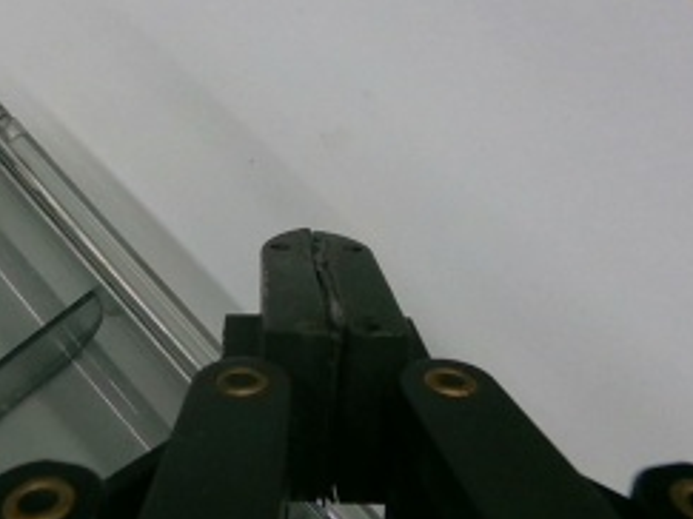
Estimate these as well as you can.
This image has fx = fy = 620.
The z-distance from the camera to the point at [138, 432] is 131 mm.
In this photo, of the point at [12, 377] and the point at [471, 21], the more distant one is the point at [471, 21].
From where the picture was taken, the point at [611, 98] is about 206 mm away.
